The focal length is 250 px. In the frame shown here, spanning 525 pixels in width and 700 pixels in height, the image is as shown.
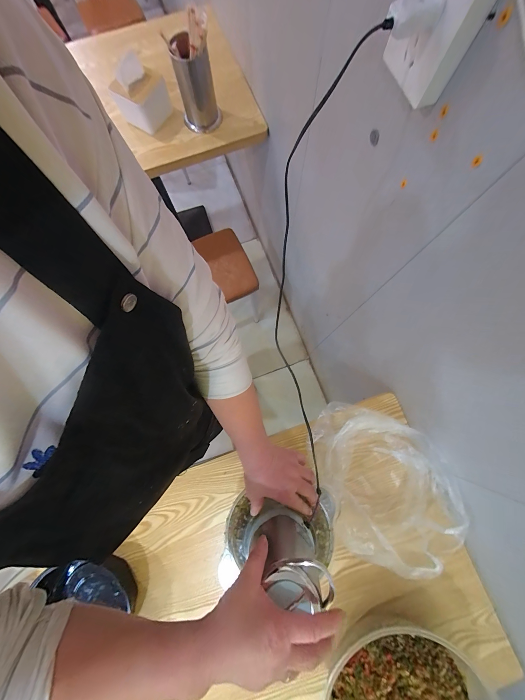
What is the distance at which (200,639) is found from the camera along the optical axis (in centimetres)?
23.6

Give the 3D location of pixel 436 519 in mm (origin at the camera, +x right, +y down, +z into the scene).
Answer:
(371, 362, 527)

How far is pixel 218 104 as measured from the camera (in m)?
0.824

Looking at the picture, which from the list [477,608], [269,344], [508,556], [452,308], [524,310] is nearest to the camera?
[524,310]

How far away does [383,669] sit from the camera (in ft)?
1.378

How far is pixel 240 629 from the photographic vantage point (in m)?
0.246

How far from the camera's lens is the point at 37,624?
23.2cm

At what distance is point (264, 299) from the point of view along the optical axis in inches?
55.88

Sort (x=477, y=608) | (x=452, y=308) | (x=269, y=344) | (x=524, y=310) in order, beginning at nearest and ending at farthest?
(x=524, y=310) < (x=452, y=308) < (x=477, y=608) < (x=269, y=344)

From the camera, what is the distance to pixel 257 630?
246 mm

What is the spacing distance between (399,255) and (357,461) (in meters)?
0.458

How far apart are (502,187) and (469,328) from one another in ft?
0.760

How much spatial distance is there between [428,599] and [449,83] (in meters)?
0.877

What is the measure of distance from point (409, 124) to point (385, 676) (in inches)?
33.35

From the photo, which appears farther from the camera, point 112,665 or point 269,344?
point 269,344

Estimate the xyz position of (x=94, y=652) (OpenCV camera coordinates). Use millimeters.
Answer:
(-155, 279, 224)

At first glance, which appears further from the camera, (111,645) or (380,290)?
(380,290)

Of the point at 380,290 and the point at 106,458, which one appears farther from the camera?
the point at 380,290

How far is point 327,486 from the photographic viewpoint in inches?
17.76

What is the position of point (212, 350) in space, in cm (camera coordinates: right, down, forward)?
(-5.5, 0.1, 26.8)

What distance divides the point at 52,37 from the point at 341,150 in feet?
1.694

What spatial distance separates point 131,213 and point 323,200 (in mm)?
650

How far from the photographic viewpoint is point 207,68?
0.694 meters
